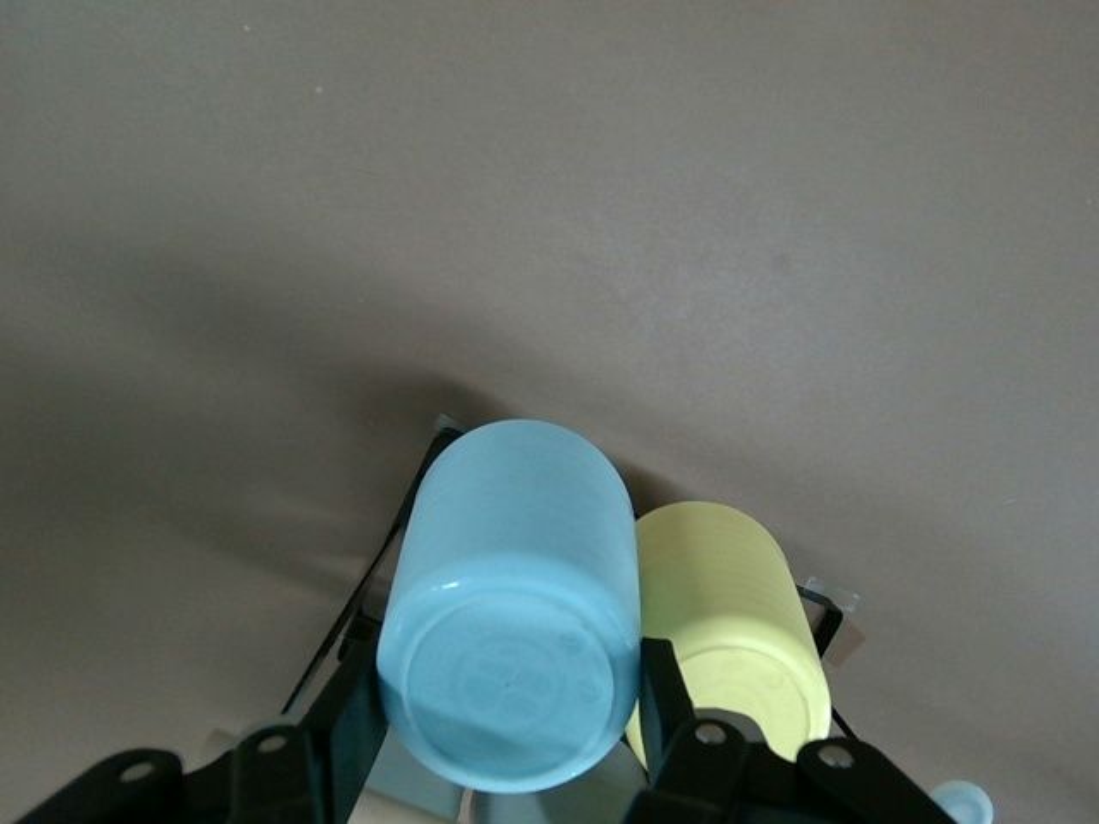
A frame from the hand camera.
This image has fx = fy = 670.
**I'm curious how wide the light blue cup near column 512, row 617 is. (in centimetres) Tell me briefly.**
I'd put it at 5.6 cm.

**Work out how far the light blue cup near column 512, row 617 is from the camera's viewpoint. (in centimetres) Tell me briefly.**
It's about 14.5 cm away.

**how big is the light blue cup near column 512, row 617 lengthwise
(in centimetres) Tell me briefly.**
close to 10.6 cm

